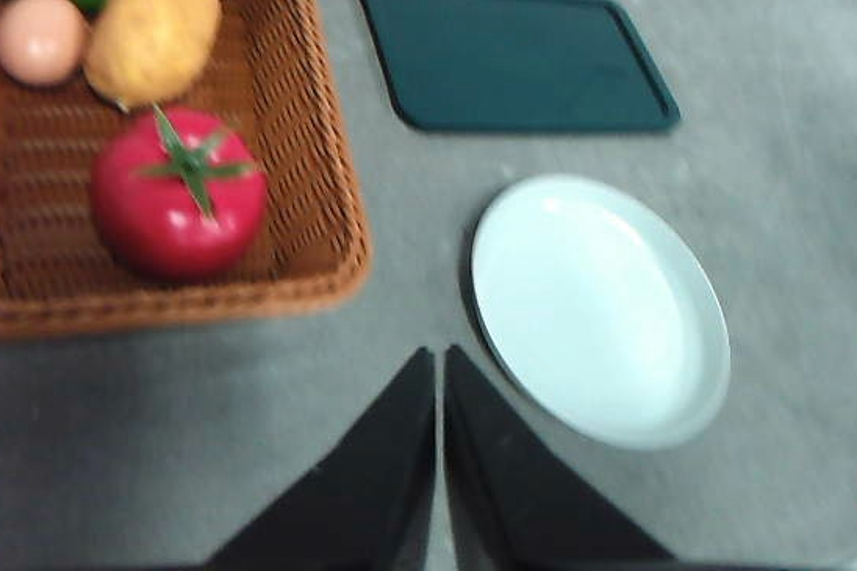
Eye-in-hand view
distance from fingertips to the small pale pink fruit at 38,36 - 33.7 centimetres.
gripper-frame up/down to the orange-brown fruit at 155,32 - Up by 2.2 centimetres.
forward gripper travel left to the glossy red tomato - 19.0 centimetres.
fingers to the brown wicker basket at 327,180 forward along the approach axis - 25.3 centimetres.
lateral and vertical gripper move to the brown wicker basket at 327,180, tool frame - Left by 6.1 centimetres, then down by 5.4 centimetres.
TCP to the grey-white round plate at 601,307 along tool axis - 31.0 centimetres.
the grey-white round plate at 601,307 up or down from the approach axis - Down.
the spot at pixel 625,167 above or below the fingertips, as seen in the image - Above.
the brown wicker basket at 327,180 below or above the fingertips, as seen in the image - Above.
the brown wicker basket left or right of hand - Left.
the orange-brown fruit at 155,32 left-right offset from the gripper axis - Left by 14.7 centimetres.
